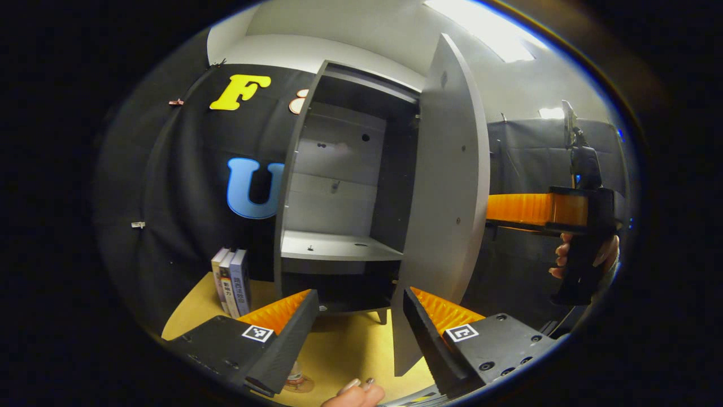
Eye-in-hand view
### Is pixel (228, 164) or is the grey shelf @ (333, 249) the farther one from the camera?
The more distant is pixel (228, 164).

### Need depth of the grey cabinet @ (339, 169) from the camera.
Depth: 73.6 cm.

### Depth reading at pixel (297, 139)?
Close to 39.1 cm.

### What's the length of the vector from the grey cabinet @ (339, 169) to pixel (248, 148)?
The distance is about 47.3 cm.

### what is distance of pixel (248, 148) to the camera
It's about 71.5 cm away.

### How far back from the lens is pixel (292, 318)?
I'd say 9.0 cm.

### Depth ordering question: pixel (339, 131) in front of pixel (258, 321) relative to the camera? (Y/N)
N

